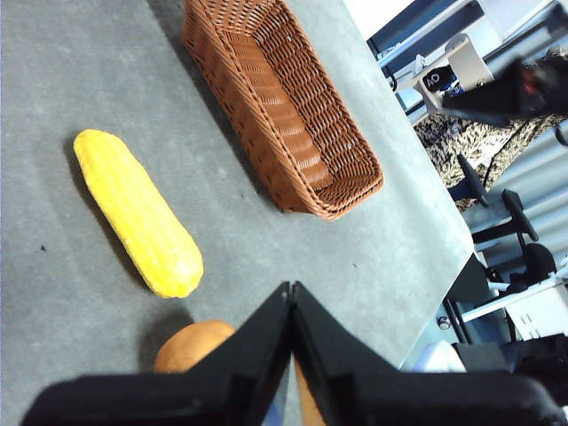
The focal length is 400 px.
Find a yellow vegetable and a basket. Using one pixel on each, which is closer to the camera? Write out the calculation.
Yellow vegetable: pixel (138, 214), depth ≈ 26.8 cm
Basket: pixel (284, 106), depth ≈ 52.5 cm
Depths: 26.8 < 52.5
Answer: yellow vegetable
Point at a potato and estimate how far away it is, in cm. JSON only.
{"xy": [191, 347], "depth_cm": 24.1}
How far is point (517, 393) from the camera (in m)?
0.054
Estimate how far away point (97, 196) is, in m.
0.272
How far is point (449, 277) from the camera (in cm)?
71.4
